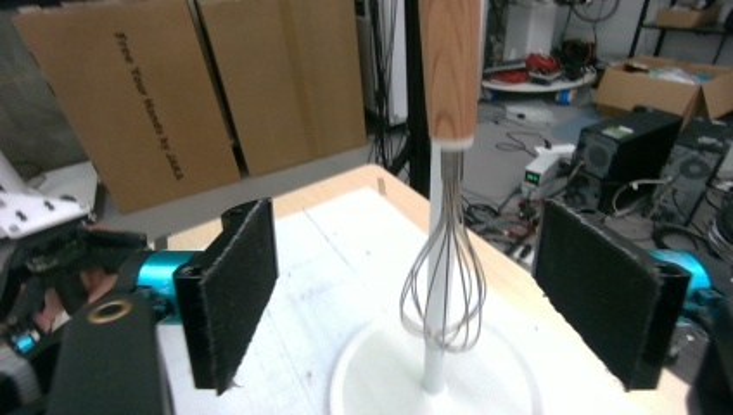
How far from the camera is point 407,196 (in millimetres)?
689

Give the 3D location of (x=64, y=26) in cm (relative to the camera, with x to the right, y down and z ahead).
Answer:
(-120.6, -72.2, 149.5)

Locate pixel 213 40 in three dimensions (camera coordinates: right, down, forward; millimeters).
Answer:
(-705, -769, 1727)

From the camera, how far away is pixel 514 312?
44.3cm

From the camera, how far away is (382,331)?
0.427 m

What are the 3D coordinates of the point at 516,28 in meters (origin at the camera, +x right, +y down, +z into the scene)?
(1.049, -1.248, 2.614)

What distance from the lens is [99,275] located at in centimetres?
41.9

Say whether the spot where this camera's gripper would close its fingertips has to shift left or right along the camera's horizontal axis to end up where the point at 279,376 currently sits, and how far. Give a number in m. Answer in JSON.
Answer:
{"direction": "left", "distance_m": 0.103}

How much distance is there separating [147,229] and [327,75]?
1203 millimetres

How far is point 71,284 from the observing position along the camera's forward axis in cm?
39.2

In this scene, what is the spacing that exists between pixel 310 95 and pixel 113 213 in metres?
1.210

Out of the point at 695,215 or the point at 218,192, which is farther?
the point at 218,192

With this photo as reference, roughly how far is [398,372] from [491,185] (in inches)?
62.50

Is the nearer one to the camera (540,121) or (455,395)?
(455,395)

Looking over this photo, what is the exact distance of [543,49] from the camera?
267.5cm

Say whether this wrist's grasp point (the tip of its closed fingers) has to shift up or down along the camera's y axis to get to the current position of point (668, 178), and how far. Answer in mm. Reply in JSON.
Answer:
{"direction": "up", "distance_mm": 108}

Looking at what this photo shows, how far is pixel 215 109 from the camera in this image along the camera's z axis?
6.192 feet

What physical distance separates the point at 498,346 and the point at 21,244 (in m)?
0.476

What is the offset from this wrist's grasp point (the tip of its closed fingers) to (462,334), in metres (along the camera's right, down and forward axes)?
(0.097, 0.133, 0.299)

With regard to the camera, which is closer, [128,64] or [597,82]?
[128,64]

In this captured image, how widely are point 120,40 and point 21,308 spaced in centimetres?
166.6

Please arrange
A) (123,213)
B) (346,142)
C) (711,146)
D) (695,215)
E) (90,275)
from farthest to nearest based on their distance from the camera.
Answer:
(346,142) > (123,213) > (695,215) > (711,146) > (90,275)

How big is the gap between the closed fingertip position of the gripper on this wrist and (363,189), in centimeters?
59.7

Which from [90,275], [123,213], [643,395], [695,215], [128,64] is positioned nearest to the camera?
[643,395]

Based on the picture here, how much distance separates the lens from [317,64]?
198.3 centimetres

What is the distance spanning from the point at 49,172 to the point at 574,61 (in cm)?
352.4

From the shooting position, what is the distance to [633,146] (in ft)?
4.523
